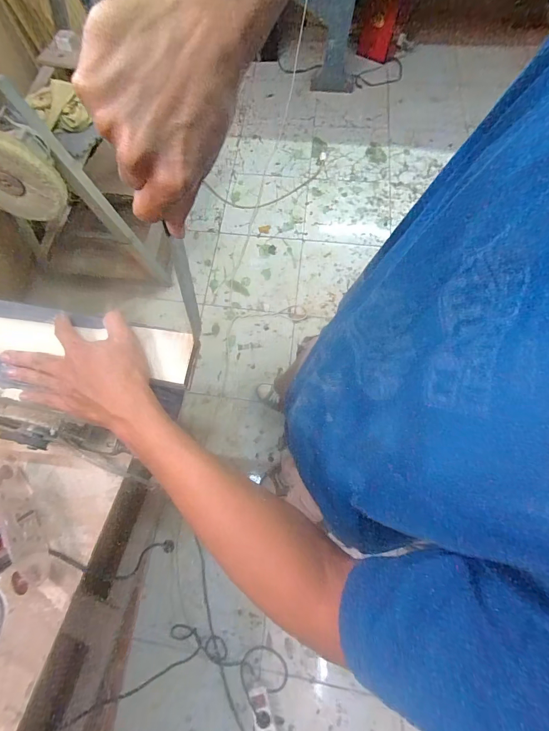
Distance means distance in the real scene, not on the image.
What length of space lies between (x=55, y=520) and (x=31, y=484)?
7.8cm

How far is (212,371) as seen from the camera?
1.415m

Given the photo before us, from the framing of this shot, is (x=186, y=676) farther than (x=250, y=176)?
No

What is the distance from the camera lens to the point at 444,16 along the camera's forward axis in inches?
76.05

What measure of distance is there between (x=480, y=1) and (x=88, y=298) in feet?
8.243

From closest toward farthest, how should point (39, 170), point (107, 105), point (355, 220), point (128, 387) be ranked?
point (107, 105)
point (128, 387)
point (39, 170)
point (355, 220)

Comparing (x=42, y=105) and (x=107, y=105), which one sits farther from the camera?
(x=42, y=105)

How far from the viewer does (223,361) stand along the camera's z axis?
1434mm

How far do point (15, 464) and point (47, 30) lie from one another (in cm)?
171.9

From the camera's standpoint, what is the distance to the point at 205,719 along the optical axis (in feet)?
3.406

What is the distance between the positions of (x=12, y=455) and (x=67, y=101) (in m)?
1.034

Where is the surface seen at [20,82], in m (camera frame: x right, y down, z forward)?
(-1.075, -1.196, 1.308)

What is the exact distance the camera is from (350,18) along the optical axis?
179.5cm

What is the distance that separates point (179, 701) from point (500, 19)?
3.319m

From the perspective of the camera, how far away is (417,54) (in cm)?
200.2

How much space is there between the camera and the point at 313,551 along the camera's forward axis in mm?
284

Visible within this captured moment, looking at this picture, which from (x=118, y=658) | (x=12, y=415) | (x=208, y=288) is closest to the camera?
(x=12, y=415)

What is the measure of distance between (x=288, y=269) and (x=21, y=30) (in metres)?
1.395

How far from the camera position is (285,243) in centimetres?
161.2

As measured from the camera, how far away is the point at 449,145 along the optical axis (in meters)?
1.894

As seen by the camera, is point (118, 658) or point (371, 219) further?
point (371, 219)

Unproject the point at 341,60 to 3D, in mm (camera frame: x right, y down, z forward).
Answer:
(345, -1664, 1906)

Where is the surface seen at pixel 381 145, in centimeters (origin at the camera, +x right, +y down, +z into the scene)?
(51.6, -111.7, 182.3)
